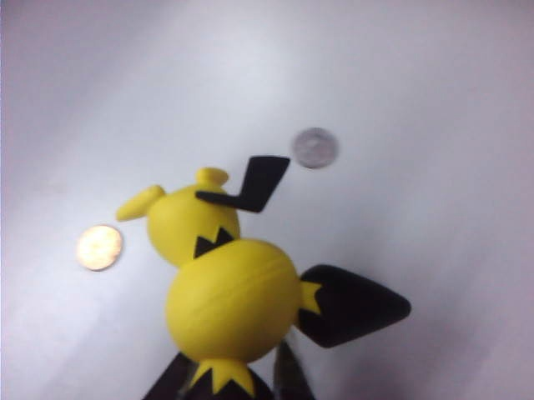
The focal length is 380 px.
Of right or left, which half of the picture contains the brass coin at (x=98, y=247)?
A: left
B: right
=> A
Measuring each object's horizontal distance from the right edge of the image, which is farther, the silver coin at (x=314, y=145) or the brass coin at (x=98, y=247)?
A: the brass coin
B: the silver coin
=> A
